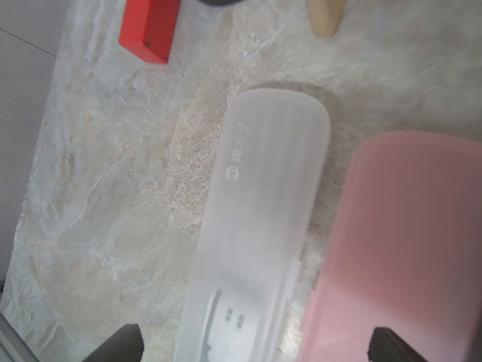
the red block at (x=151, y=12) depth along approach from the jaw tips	0.172 m
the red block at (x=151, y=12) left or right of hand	left
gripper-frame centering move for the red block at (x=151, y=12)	0.085 m to the left, 0.126 m up
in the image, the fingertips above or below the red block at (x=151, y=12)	below
